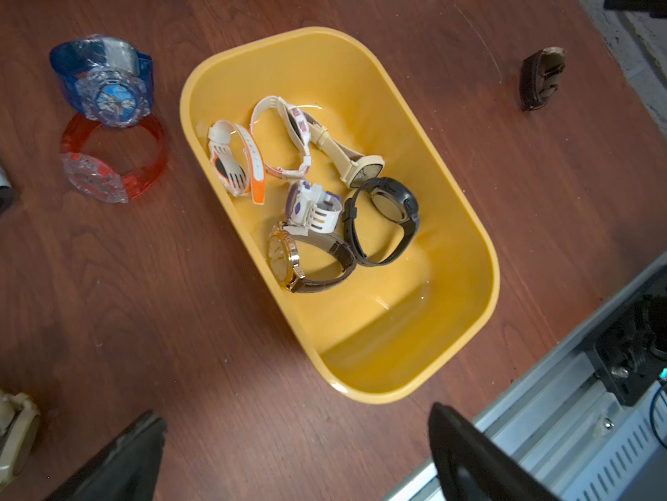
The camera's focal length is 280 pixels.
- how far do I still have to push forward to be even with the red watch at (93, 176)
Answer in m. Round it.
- Approx. 0.13 meters.
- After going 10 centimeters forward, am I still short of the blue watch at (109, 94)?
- Yes.
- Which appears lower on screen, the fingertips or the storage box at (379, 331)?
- In the camera image, the fingertips appear lower than the storage box at (379, 331).
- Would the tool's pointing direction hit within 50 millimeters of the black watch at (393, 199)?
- No.
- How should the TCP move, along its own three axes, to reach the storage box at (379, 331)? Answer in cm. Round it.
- Shift 7 centimeters right, 7 centimeters down and 12 centimeters forward.
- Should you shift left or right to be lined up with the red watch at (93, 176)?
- The red watch at (93, 176)? left.
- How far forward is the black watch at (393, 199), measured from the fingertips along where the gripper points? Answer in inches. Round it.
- Close to 6 inches.
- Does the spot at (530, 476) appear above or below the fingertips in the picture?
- In the picture, the spot at (530, 476) is below the fingertips.
